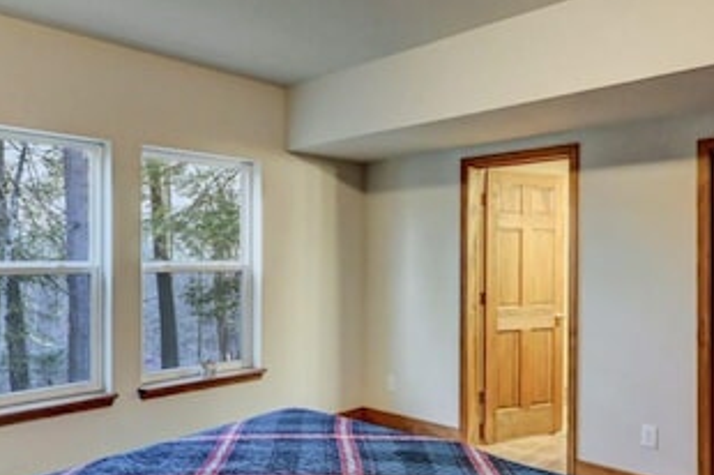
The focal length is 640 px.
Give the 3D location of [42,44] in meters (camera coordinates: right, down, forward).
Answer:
(-1.59, -0.97, 3.26)

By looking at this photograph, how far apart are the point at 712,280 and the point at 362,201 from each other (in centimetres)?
249

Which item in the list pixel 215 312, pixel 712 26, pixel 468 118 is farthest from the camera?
pixel 215 312

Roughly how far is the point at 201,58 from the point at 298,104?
77 cm

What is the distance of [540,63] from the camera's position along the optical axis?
118 inches

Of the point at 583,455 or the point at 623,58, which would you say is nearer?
the point at 623,58

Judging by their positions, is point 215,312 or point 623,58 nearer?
point 623,58

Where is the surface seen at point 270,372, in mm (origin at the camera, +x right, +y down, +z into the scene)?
(-581, 911, 4274)

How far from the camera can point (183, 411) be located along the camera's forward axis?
3.79 metres

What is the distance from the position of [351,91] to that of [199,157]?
1031mm

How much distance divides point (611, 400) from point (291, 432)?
2206 millimetres

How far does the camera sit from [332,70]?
399 centimetres

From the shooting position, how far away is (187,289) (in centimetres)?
396

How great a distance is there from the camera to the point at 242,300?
4250 mm

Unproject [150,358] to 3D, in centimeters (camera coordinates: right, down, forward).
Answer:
(-121, 71, 374)

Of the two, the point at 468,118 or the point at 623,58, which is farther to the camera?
the point at 468,118

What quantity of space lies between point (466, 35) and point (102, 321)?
248 centimetres

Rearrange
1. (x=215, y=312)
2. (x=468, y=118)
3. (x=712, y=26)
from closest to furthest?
(x=712, y=26)
(x=468, y=118)
(x=215, y=312)

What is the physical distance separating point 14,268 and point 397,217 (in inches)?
101

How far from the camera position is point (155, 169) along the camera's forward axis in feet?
12.5

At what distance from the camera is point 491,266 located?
14.7 ft

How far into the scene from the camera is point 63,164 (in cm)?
343

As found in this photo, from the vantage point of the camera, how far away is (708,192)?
3.32 m
